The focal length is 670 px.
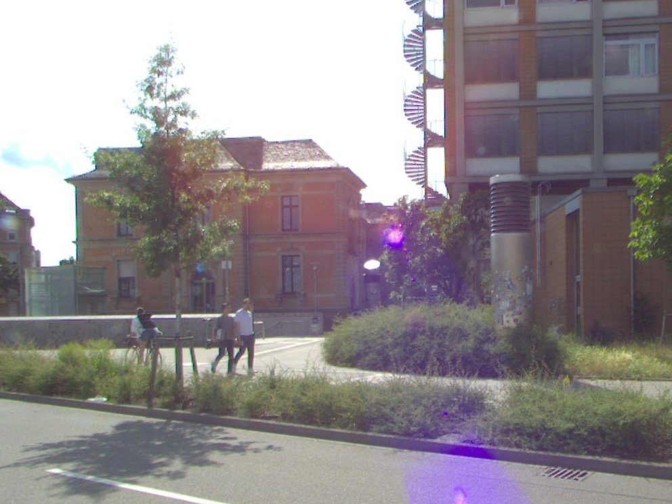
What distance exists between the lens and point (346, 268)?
47044 mm

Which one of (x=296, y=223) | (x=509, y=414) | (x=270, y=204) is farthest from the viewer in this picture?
(x=296, y=223)

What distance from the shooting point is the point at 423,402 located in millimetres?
8687

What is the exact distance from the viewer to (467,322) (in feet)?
51.1

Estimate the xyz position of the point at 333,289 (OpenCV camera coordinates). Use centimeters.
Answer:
(-9, 254, 4690)

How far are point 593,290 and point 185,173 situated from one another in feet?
45.0

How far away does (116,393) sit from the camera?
12610mm

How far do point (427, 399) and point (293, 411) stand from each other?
2014 millimetres

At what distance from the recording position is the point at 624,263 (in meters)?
20.2

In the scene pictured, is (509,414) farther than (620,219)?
No

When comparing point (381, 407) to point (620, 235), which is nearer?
point (381, 407)

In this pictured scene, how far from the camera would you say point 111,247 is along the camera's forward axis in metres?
51.1

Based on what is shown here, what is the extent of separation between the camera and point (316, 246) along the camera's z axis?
47.4 m

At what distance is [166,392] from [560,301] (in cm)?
1634

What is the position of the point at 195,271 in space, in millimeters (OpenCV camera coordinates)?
(-2535, 365, 12636)

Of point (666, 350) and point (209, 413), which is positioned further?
point (666, 350)

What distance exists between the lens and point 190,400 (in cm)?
1172

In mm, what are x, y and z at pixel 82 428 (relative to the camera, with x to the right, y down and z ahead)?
(-3651, 2483, 9995)

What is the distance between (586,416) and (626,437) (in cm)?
58

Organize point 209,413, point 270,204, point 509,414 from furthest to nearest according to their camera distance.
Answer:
point 270,204 > point 209,413 > point 509,414

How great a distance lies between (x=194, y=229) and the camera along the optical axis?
1219cm

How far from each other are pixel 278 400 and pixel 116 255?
4364 cm

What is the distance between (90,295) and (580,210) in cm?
3122
